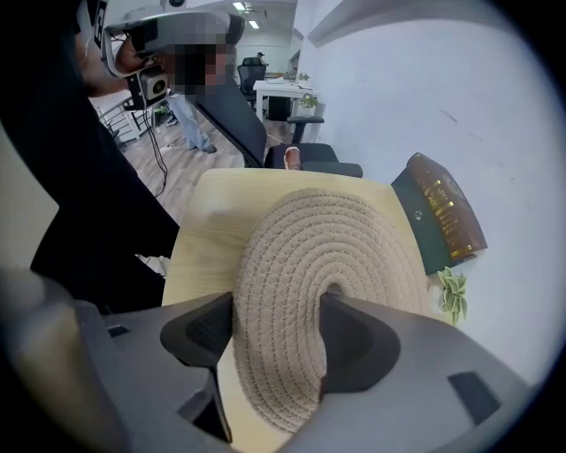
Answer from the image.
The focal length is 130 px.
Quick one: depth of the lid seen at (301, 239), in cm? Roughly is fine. 10 cm
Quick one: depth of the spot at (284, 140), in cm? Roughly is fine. 160 cm
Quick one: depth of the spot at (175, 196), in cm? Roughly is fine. 107 cm
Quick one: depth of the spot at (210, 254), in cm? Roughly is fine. 18 cm
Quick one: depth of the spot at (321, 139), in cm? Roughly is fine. 106 cm
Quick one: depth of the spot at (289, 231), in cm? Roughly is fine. 10 cm
